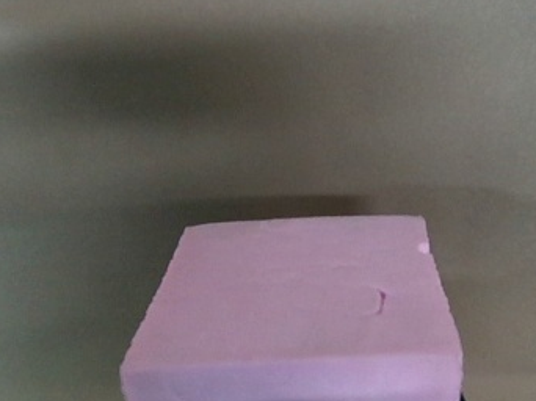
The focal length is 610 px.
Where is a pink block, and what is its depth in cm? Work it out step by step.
Position in the image: (292, 367)
Edge pixels: (121, 375), (461, 375)
Span in pixels = 461 − 121 = 340 px
Actual span ≈ 6.0 cm
Distance from the camera = focal length × actual span ÷ span in pixels = 610 × 6.0 ÷ 340 = 10.8 cm
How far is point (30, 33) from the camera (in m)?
0.196
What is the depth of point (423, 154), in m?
0.192
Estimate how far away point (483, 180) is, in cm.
19.2
